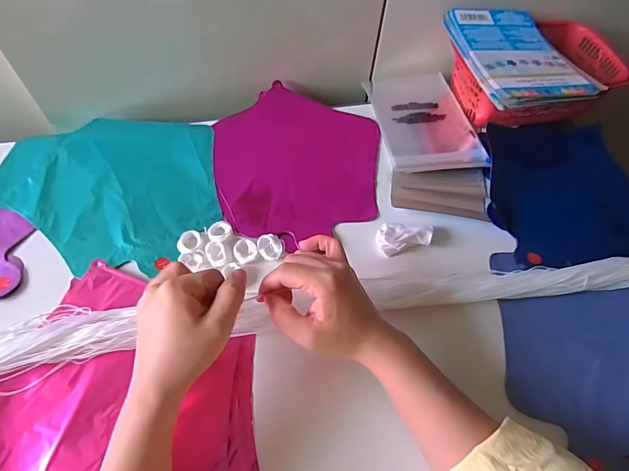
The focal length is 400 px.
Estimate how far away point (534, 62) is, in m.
0.48
